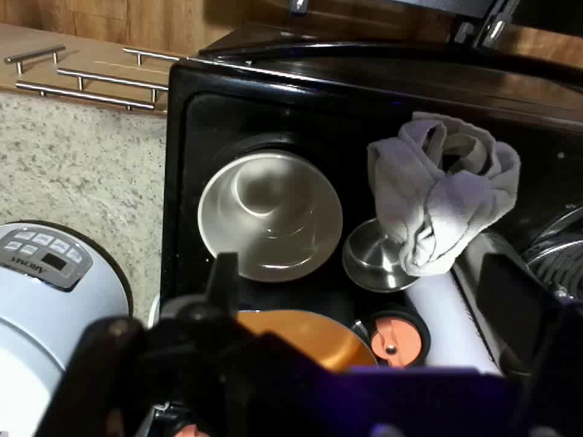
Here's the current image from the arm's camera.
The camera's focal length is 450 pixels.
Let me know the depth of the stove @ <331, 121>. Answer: About 50.6 centimeters.
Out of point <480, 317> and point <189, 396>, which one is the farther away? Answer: Point <480, 317>.
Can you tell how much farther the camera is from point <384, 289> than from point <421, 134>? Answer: About 7.5 centimeters.
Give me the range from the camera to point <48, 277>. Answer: About 52.4 centimeters.
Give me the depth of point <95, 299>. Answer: About 57.9 centimeters.
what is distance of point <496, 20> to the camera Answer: About 48.2 centimeters.
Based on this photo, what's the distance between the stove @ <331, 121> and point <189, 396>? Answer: About 42.7 centimeters.
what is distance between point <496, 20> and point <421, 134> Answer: About 14.5 centimeters.
